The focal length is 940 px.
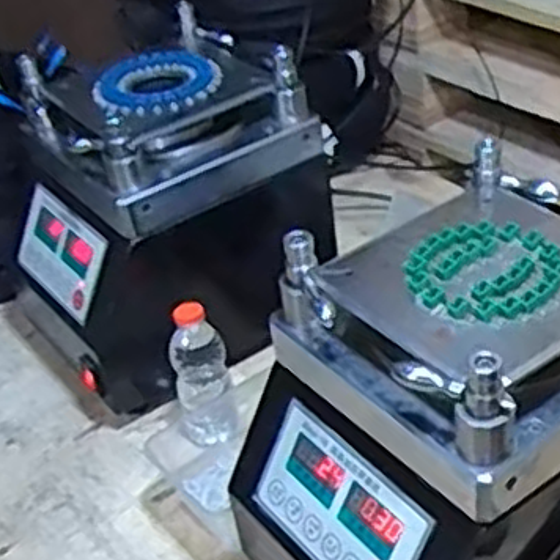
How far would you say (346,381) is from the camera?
24.15 inches

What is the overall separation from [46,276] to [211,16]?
40.2cm

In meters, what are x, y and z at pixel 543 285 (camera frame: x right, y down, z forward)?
(0.168, 0.003, 0.592)

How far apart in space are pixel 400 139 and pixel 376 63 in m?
0.202

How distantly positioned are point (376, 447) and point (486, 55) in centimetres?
82.1

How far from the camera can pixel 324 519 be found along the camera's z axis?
64.3cm

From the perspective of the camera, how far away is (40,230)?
0.986 meters

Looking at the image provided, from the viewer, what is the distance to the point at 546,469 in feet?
1.816

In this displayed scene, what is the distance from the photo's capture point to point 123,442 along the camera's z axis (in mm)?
935

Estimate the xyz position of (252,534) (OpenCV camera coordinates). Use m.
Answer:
(-0.023, 0.212, 0.776)

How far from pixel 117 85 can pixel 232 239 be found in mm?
183

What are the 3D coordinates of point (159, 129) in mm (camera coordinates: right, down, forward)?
(-107, -134, 885)

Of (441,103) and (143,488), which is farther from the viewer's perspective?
(441,103)

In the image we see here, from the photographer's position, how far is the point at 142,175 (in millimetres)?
874

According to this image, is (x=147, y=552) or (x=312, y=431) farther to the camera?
(x=147, y=552)

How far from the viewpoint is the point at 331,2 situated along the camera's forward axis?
1208 mm

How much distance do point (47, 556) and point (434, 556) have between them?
40.8cm

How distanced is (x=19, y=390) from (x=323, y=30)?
573mm

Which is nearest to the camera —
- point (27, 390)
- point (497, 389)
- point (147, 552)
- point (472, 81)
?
point (497, 389)

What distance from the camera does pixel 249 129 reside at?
36.21 inches

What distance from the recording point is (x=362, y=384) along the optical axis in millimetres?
602

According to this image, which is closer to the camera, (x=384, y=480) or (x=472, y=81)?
(x=384, y=480)

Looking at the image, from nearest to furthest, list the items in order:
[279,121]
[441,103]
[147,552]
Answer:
[147,552], [279,121], [441,103]
